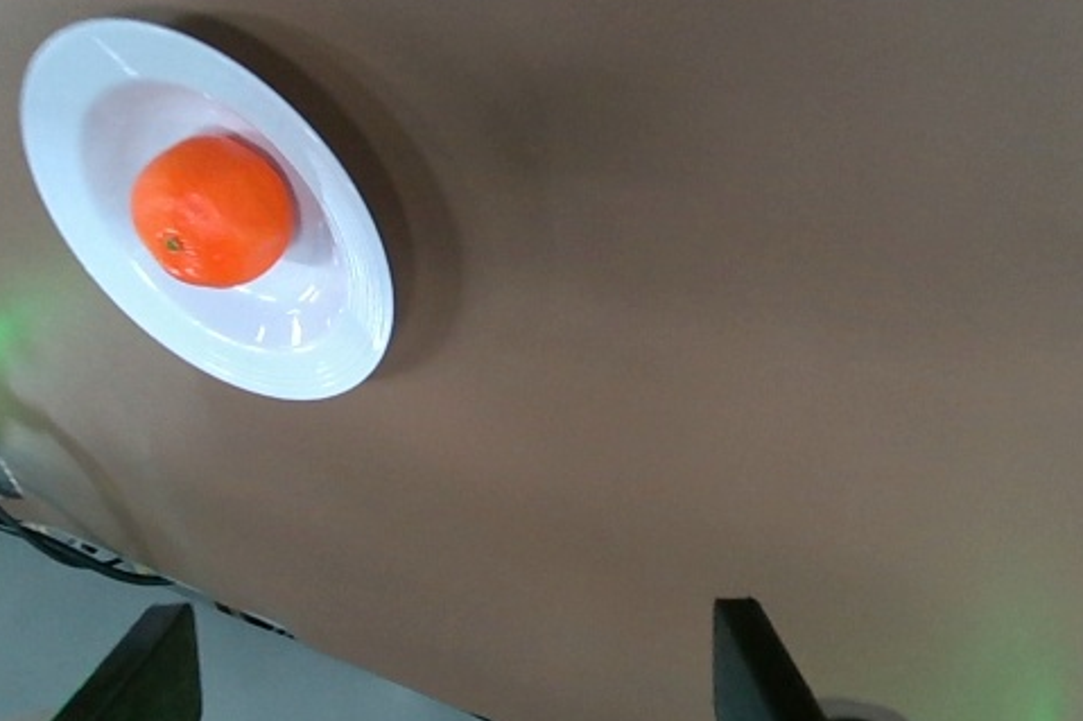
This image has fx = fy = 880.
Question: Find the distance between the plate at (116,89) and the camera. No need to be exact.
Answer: ~42 cm

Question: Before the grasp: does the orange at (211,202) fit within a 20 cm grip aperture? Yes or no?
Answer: Yes

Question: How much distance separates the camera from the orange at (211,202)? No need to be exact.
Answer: ~40 cm

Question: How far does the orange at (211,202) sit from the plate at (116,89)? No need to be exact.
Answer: ~8 cm

